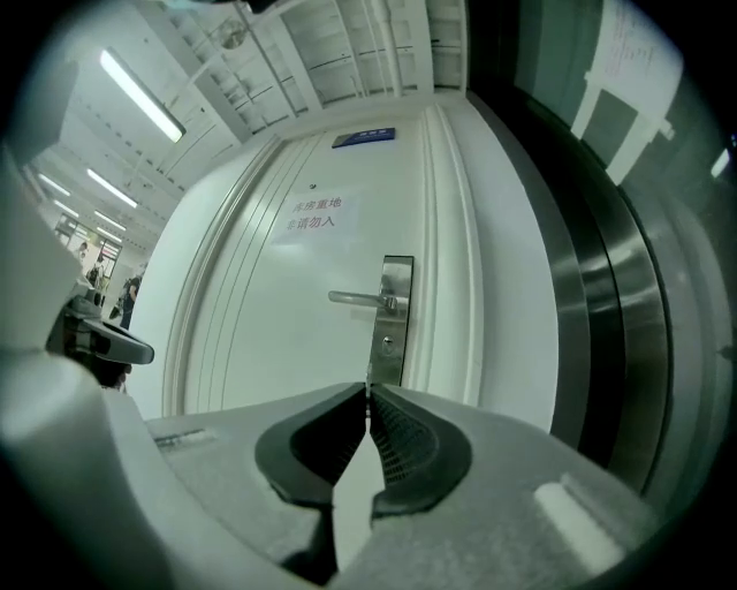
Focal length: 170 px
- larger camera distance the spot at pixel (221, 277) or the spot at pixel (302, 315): spot at pixel (221, 277)
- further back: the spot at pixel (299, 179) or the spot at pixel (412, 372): spot at pixel (299, 179)
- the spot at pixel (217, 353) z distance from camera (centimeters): 44.0
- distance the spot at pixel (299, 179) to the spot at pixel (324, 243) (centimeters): 40.5
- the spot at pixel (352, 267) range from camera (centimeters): 41.7
